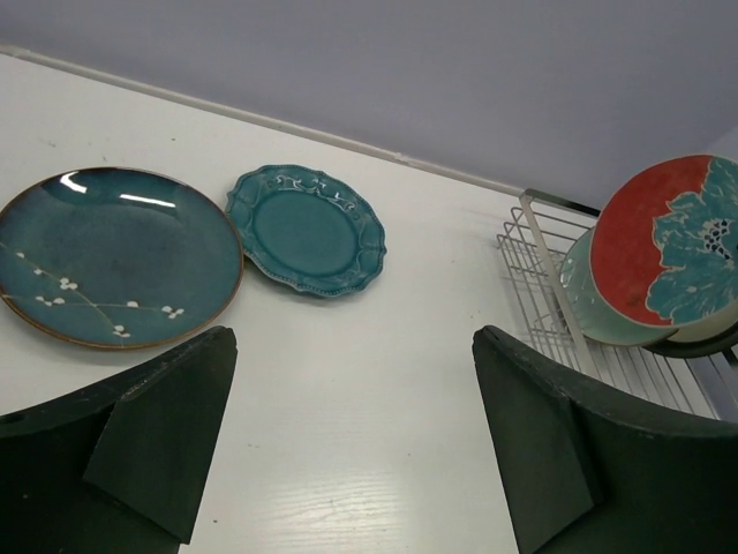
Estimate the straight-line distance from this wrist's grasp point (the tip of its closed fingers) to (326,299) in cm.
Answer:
38.0

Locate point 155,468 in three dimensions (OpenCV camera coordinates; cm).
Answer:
(-4.7, 4.0, 9.6)

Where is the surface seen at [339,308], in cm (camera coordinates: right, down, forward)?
(-3.8, 2.9, 52.7)

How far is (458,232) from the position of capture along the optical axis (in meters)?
0.71

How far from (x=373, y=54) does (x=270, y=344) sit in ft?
1.41

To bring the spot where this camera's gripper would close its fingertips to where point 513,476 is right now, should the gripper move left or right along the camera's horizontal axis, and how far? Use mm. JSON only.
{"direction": "right", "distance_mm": 41}

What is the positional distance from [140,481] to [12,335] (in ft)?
1.23

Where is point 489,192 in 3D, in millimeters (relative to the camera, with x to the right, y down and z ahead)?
(212, -166, 816)

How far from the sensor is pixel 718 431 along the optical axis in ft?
0.20

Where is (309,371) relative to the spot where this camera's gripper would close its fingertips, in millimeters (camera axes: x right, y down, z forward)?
(-59, 74, 317)

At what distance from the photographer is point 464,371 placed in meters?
0.55

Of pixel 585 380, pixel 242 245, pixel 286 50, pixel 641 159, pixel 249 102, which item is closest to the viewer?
pixel 585 380

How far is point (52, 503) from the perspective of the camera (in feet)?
0.22

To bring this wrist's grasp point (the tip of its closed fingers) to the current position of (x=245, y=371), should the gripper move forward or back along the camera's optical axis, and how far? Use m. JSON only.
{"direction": "forward", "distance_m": 0.288}

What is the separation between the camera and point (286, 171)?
23.21 inches

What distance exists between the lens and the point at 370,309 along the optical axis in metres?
0.55

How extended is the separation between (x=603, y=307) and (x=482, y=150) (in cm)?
34.3

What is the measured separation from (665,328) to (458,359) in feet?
0.86

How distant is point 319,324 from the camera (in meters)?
0.50

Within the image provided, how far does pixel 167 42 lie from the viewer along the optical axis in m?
0.58

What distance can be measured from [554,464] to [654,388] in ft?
2.41

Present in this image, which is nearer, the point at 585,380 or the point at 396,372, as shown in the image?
the point at 585,380

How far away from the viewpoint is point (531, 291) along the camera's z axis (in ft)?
2.28

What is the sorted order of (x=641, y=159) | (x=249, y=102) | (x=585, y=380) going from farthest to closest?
(x=641, y=159), (x=249, y=102), (x=585, y=380)

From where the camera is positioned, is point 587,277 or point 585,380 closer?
point 585,380

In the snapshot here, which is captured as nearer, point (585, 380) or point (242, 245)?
point (585, 380)

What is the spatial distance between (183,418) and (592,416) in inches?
3.58
